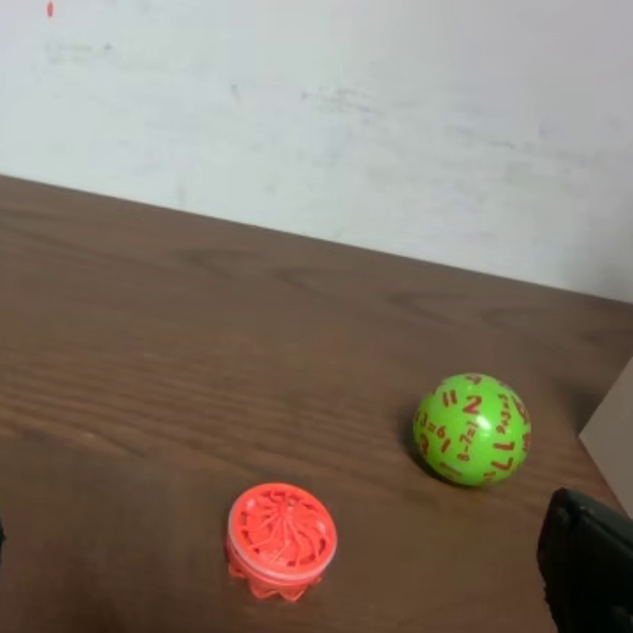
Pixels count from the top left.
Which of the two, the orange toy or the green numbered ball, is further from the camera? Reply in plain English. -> The green numbered ball is deeper.
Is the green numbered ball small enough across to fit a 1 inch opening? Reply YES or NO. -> NO.
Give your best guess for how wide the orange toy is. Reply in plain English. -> Approximately 2.0 inches.
